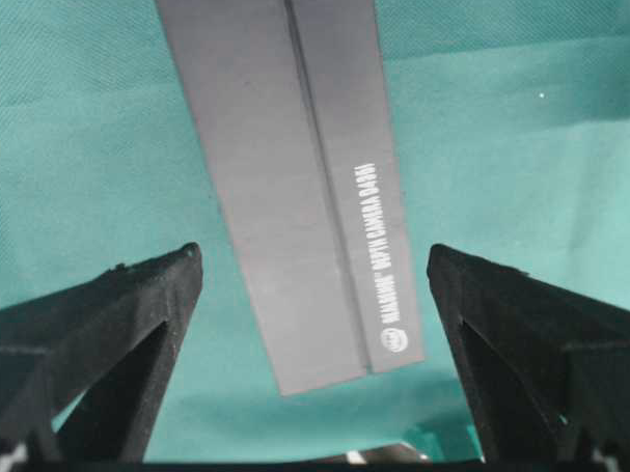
The actual distance between the point at x=514, y=222 and the point at x=81, y=426 is close to 22.6 centimetres.
The actual distance between the point at x=623, y=326 and the point at x=33, y=460 is close to 8.8 centimetres.
The actual distance between the point at x=478, y=384 and the point at x=65, y=310 is close to 8.0 centimetres.
From the lens, the point at x=478, y=384 is about 13.2 centimetres away.
Along the camera's viewing axis, the point at x=33, y=460 is 8.9 centimetres out.
Of the point at x=514, y=222 and the point at x=141, y=98, the shallower in depth is the point at x=141, y=98.
Between the point at x=81, y=426 and the point at x=623, y=326, the one that lies farther from the camera is the point at x=81, y=426.
